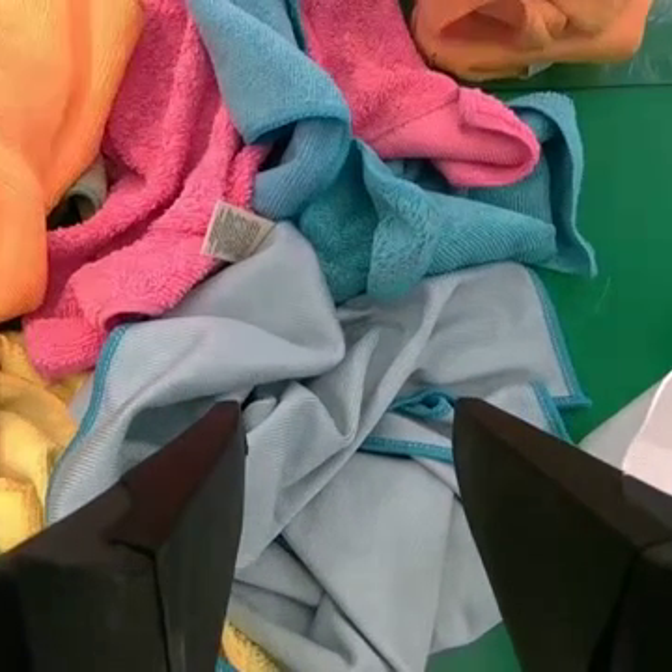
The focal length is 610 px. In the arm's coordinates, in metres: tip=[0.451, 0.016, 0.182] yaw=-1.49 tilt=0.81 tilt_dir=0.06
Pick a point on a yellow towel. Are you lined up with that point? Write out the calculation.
Yellow towel: at (4, 428)
Spot straight below the gripper: (305, 540)
Gap right in the picture ~ -0.127 m
Gap up in the picture ~ 0.042 m
Picture right, in the arm's axes = (cos(yaw), sin(yaw)) = (cos(-1.49), sin(-1.49)) = (0.081, -0.997)
Picture up, in the arm's axes = (-sin(yaw), cos(yaw)) = (0.997, 0.081)
Move = gap right * picture right + gap up * picture up = -0.127 * (0.081, -0.997) + 0.042 * (0.997, 0.081) = (0.032, 0.130) m
Goal = tip + move = (0.451, 0.016) + (0.032, 0.130) = (0.483, 0.146) m
Length of the move = sqrt(0.032**2 + 0.130**2) = 0.134 m
Lined up (within 0.02 m)? 0.134 >= 0.02, so no
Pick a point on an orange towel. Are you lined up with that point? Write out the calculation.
Orange towel: at (482, 38)
Spot straight below the gripper: (305, 540)
Gap right in the picture ~ 0.103 m
Gap up in the picture ~ 0.269 m
Picture right, in the arm's axes = (cos(yaw), sin(yaw)) = (cos(-1.49), sin(-1.49)) = (0.081, -0.997)
Picture up, in the arm's axes = (-sin(yaw), cos(yaw)) = (0.997, 0.081)
Move = gap right * picture right + gap up * picture up = 0.103 * (0.081, -0.997) + 0.269 * (0.997, 0.081) = (0.277, -0.081) m
Goal = tip + move = (0.451, 0.016) + (0.277, -0.081) = (0.728, -0.065) m
Length of the move = sqrt(0.277**2 + (-0.081)**2) = 0.289 m
Lined up (within 0.02 m)? 0.289 >= 0.02, so no
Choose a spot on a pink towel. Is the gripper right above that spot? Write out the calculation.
Pink towel: at (129, 264)
Spot straight below the gripper: (305, 540)
Gap right in the picture ~ -0.078 m
Gap up in the picture ~ 0.113 m
Picture right, in the arm's axes = (cos(yaw), sin(yaw)) = (cos(-1.49), sin(-1.49)) = (0.081, -0.997)
Picture up, in the arm's axes = (-sin(yaw), cos(yaw)) = (0.997, 0.081)
Move = gap right * picture right + gap up * picture up = -0.078 * (0.081, -0.997) + 0.113 * (0.997, 0.081) = (0.106, 0.087) m
Goal = tip + move = (0.451, 0.016) + (0.106, 0.087) = (0.557, 0.103) m
Length of the move = sqrt(0.106**2 + 0.087**2) = 0.137 m
Lined up (within 0.02 m)? 0.137 >= 0.02, so no
